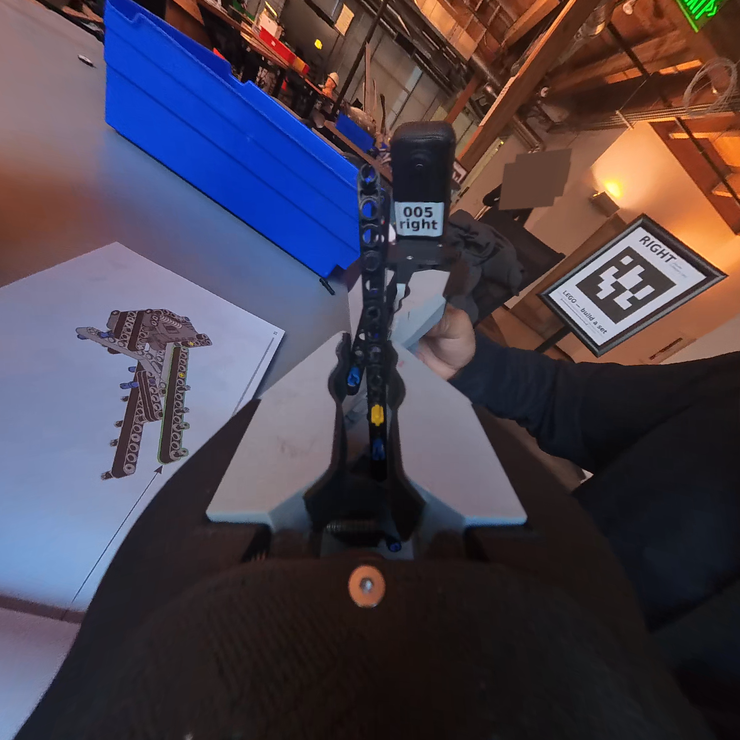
The z-distance from the camera to the framed black-and-white marker sign at (633, 284) is 0.820 m.
The z-distance from the camera to the open white instruction booklet at (120, 400) is 0.148 m.
The z-distance from the camera to the large blue plastic bin at (224, 132) is 0.301 m.
The z-distance from the camera to the dark sleeve at (560, 400) is 0.374 m.
The z-distance from the camera to the yellow pin at (377, 414) is 0.126 m.
